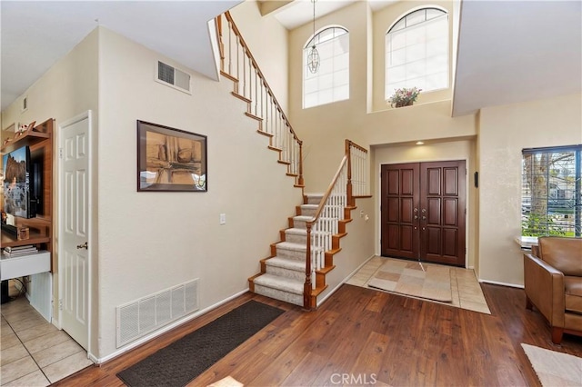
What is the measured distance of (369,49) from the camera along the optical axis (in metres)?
5.34

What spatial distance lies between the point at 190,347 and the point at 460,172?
5237 millimetres

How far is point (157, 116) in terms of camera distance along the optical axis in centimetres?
252

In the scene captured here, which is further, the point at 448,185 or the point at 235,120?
the point at 448,185

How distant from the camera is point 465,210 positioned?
481 cm

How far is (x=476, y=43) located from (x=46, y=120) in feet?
15.0

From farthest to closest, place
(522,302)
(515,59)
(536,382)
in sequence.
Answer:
(522,302), (515,59), (536,382)

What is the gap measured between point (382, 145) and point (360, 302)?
3249 mm

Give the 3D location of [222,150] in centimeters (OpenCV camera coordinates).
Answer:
(-89, -56, 322)

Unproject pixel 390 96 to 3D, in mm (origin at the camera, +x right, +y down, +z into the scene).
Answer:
(2165, -2105, 5410)

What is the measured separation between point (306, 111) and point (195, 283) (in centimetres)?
453

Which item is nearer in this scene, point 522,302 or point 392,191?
point 522,302

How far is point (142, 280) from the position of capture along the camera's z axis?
2.39 meters

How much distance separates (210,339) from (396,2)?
22.5ft

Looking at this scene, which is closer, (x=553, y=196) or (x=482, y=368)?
(x=482, y=368)

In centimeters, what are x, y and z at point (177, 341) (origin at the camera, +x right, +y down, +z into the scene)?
(-111, 145, 243)

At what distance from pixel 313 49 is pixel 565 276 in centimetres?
429

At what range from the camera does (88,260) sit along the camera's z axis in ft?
7.22

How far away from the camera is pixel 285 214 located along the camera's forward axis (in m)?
4.36

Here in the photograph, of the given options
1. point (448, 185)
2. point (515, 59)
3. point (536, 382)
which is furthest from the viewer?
point (448, 185)

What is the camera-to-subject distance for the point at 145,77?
7.95ft

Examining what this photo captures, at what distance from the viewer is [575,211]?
3.45 metres

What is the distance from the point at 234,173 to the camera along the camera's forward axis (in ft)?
11.1
